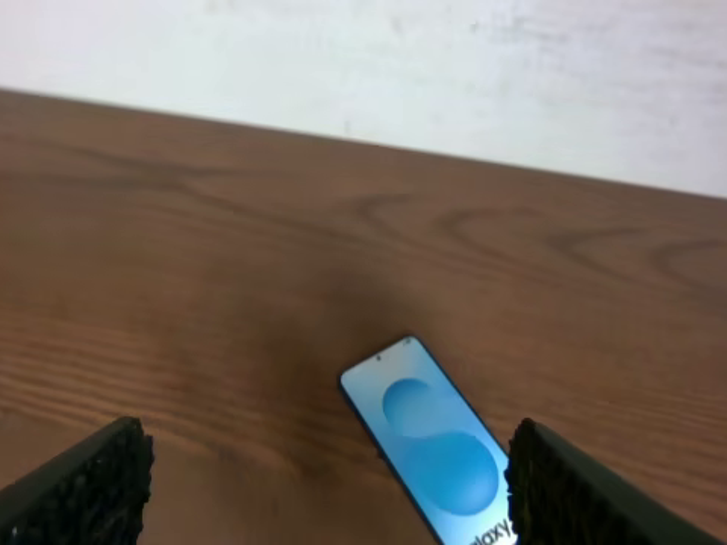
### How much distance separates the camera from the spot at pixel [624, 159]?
52.6 cm

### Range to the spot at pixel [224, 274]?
42.3 cm

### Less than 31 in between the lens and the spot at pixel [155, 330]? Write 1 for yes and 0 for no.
1

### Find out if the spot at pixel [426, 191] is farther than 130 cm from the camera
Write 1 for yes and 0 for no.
0

